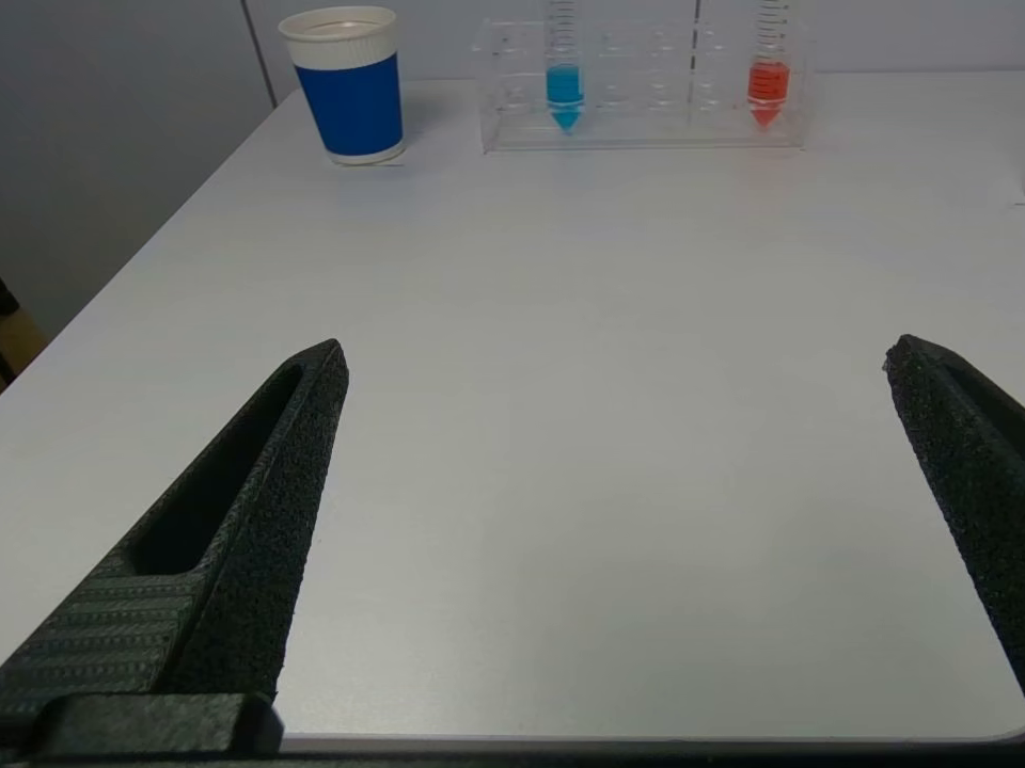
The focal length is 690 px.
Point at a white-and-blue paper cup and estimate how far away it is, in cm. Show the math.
Location: (343, 38)
Endpoints: (303, 89), (398, 82)
Span in pixels = sqrt((398 - 303)**2 + (89 - 82)**2) = 95 px
Real span ~ 6.3 cm
Distance = focal length * real span / span in pixels = 690 * 6.3 / 95 = 45.8 cm
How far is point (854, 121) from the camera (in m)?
0.546
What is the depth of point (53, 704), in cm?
6.0
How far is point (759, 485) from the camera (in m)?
0.269
